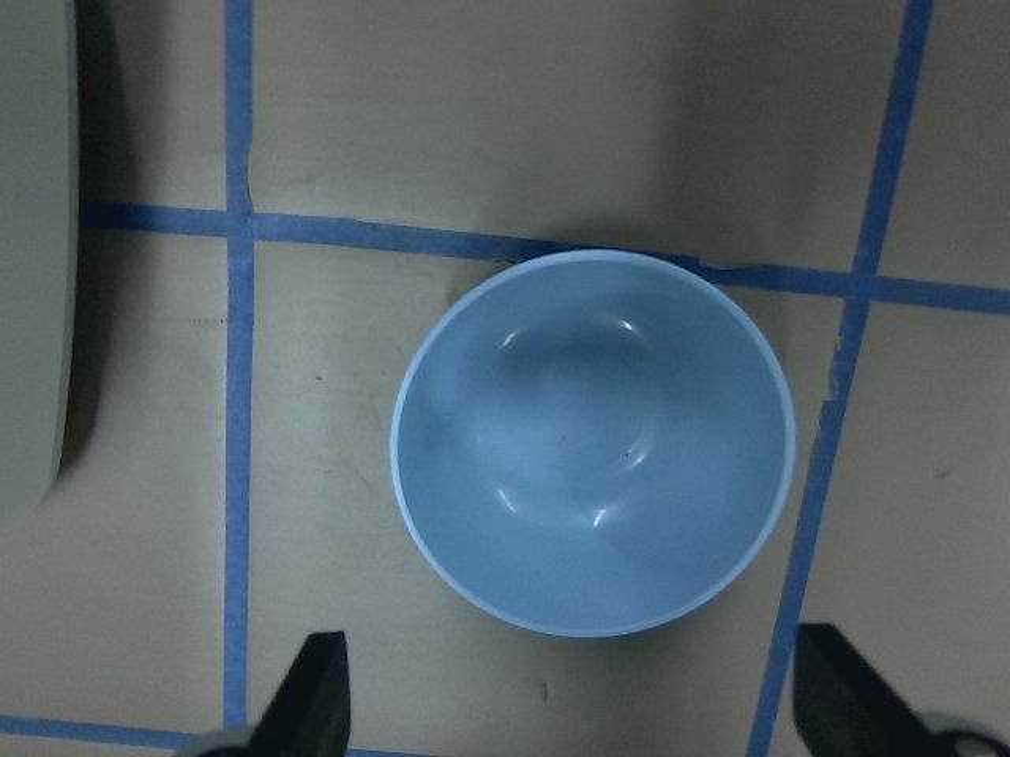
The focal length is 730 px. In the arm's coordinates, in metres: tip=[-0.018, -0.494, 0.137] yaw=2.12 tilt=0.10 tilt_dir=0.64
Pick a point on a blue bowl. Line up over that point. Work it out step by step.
Blue bowl: pixel (594, 440)
Where the gripper would land: (538, 449)
Gap right in the picture ≈ 0.023 m
Gap up in the picture ≈ 0.003 m
Picture right, in the arm's axes = (cos(yaw), sin(yaw)) = (cos(2.12), sin(2.12)) = (-0.522, 0.853)
Picture up, in the arm's axes = (-sin(yaw), cos(yaw)) = (-0.853, -0.522)
Move = gap right × picture right + gap up × picture up = 0.023 × (-0.522, 0.853) + 0.003 × (-0.853, -0.522) = (-0.015, 0.018) m
Target = tip + move = (-0.018, -0.494) + (-0.015, 0.018) = (-0.033, -0.476) m
Distance to move = √((-0.015)² + 0.018²) = 0.023 m
Lined up already (within 0.02 m)? 0.023 ≥ 0.02, so no
